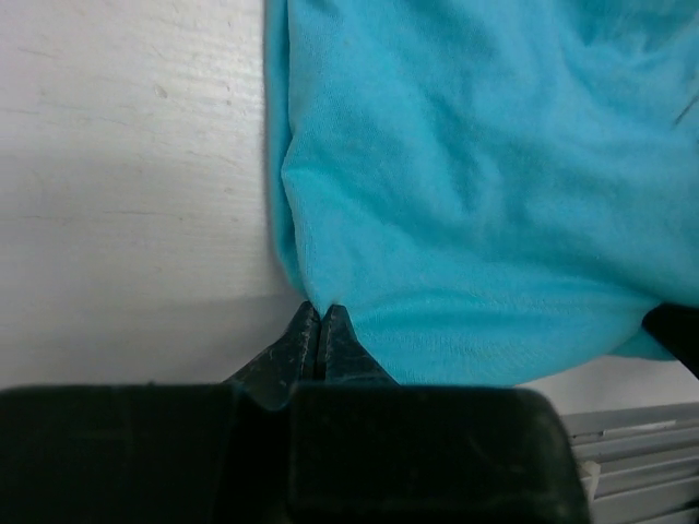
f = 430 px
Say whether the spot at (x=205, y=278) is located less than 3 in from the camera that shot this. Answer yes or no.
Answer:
no
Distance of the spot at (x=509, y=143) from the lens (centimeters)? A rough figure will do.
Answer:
approximately 16 cm
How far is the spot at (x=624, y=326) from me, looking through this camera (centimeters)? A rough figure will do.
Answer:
approximately 20 cm
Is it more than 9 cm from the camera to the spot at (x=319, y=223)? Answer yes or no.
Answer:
yes
